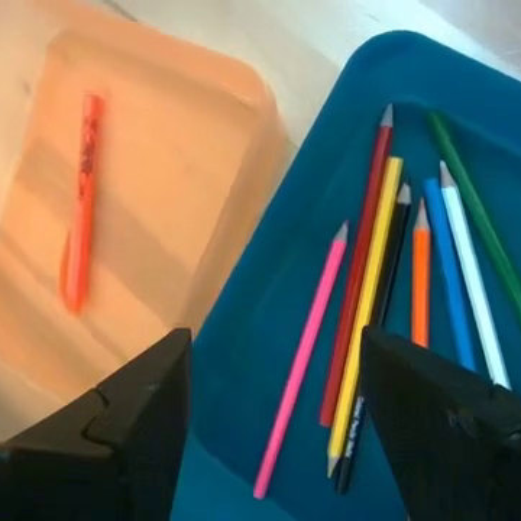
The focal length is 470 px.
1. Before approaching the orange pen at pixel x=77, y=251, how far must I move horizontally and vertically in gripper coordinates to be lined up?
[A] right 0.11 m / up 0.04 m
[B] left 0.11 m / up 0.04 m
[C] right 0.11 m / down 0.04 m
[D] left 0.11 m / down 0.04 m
[D] left 0.11 m / down 0.04 m
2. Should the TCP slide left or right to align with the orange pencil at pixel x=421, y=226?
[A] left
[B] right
[B] right
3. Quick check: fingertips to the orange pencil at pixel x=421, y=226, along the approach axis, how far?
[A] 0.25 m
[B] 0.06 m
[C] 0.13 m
[C] 0.13 m
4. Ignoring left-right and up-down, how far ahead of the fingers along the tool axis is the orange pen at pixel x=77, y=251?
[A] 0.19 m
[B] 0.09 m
[A] 0.19 m
